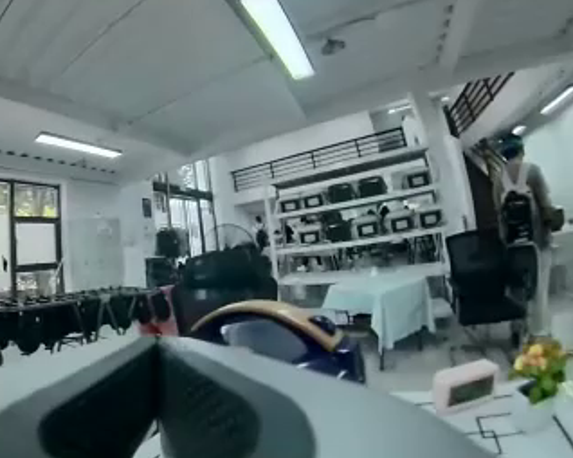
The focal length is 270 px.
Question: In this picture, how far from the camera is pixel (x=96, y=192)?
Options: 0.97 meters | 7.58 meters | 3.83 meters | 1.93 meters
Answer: 3.83 meters

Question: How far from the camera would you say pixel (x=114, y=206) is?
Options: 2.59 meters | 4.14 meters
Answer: 4.14 meters

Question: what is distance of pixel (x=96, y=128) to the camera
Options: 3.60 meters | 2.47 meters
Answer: 2.47 meters

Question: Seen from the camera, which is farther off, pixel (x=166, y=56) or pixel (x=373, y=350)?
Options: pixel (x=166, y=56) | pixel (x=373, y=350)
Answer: pixel (x=373, y=350)

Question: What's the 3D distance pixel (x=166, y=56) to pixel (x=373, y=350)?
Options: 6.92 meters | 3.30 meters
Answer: 3.30 meters

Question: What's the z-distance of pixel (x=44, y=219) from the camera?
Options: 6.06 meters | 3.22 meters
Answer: 3.22 meters

